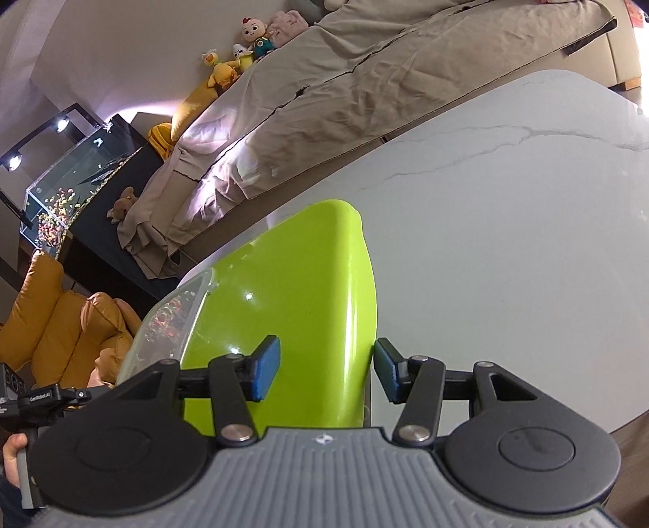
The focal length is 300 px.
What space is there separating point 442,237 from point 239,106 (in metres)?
1.47

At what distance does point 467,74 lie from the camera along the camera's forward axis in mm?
702

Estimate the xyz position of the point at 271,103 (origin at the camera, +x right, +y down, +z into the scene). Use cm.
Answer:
(-26.9, -86.6, 136.3)

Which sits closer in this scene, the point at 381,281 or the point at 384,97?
the point at 381,281

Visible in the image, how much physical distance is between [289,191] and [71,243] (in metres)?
1.16

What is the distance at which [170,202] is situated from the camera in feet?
4.59

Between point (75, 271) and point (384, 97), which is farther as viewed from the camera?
point (75, 271)

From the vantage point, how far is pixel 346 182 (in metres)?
0.56

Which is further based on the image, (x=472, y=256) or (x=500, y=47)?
(x=500, y=47)

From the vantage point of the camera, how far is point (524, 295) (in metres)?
0.23

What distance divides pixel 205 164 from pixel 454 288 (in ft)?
5.54

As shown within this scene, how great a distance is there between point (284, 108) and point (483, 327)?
4.127 ft

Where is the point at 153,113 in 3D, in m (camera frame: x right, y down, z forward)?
(-1.140, -1.068, 1.581)

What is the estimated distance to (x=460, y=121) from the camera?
450 millimetres

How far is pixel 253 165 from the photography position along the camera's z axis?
1049mm

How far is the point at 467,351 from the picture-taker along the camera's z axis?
0.800 feet

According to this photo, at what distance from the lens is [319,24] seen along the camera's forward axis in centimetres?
108.0

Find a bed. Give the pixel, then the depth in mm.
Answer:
(364,81), 854 mm
